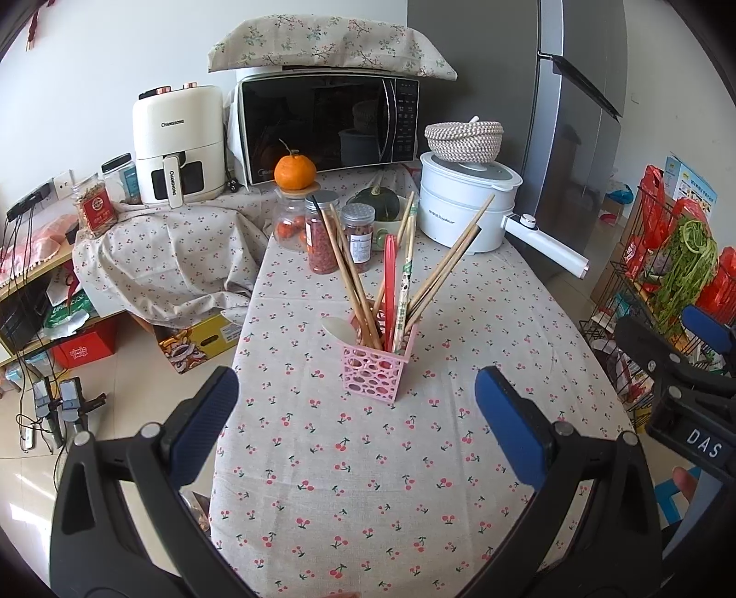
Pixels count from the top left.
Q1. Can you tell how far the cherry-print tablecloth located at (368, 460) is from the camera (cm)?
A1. Approximately 27.5 cm.

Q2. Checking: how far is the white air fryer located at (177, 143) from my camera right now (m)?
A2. Its depth is about 0.469 m.

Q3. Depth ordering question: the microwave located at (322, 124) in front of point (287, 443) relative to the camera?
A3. No.

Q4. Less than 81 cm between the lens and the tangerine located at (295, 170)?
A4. Yes.

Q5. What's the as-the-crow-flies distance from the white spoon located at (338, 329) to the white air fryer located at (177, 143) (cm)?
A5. Approximately 55.7 cm.

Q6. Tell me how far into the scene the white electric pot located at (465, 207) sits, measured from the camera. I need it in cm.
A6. Around 51.5 cm.

